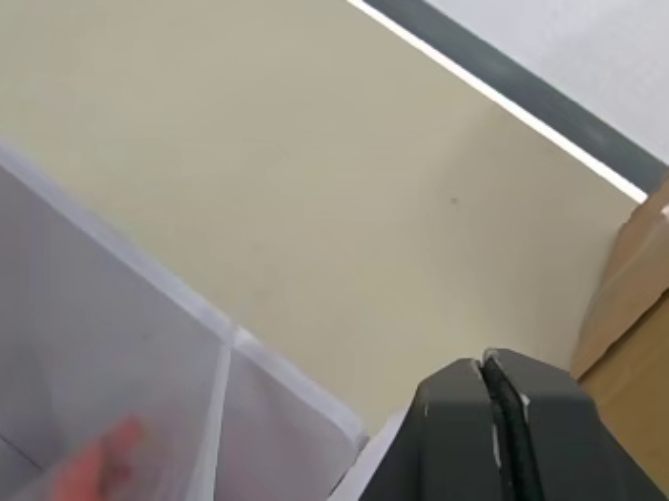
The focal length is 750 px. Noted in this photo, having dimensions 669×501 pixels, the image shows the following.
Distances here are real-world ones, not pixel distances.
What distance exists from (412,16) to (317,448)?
49.5 cm

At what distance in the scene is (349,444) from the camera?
147mm

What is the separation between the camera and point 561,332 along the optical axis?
1.246 feet

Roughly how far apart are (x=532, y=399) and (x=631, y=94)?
52.9 centimetres

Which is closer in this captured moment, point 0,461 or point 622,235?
point 0,461

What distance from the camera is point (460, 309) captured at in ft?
1.22

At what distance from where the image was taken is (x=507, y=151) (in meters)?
0.49

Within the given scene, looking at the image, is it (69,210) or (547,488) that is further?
(69,210)

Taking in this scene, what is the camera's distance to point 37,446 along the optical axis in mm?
235

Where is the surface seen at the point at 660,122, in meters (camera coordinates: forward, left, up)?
(0.543, -0.242, 0.095)

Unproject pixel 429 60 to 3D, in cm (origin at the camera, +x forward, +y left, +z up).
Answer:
(53.6, -6.8, 13.3)

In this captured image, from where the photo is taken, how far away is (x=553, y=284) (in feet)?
1.33

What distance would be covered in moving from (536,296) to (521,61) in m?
0.25

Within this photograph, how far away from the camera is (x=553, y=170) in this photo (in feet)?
1.61

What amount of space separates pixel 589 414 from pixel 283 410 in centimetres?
9.0

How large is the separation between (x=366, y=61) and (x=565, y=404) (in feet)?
1.49

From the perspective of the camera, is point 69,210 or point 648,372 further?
point 648,372

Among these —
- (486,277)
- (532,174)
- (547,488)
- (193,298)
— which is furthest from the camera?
(532,174)

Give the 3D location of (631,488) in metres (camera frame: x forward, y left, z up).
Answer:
(0.065, -0.027, -0.022)

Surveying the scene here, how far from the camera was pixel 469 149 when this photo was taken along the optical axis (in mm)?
473

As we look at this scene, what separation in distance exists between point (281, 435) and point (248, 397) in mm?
11

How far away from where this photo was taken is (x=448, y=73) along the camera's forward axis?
53.2cm

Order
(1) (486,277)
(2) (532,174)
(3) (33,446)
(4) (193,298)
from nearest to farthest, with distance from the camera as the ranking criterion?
1. (4) (193,298)
2. (3) (33,446)
3. (1) (486,277)
4. (2) (532,174)
